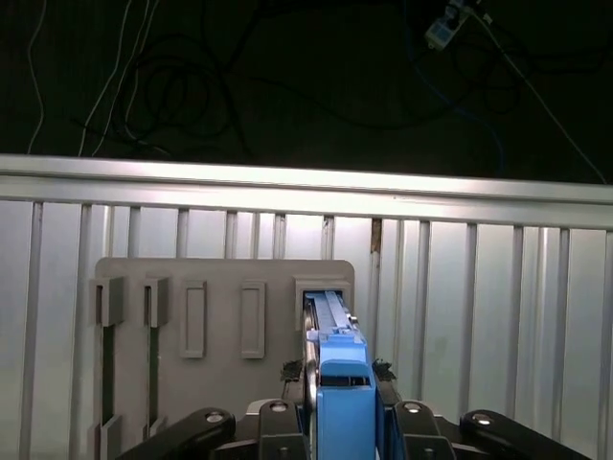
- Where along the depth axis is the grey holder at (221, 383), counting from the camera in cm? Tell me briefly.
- 29.9 centimetres.
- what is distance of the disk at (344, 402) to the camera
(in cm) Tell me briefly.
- 13.1 centimetres from the camera.
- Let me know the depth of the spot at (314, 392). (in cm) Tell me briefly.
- Depth: 13.9 centimetres.
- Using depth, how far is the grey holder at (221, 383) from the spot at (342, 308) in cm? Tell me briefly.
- roughly 14.1 centimetres
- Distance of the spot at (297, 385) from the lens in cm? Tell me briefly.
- About 13.8 centimetres from the camera.
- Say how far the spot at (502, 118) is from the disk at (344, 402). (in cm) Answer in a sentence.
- That's roughly 122.4 centimetres.
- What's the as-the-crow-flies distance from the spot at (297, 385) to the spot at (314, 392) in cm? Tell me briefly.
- ~0.7 centimetres
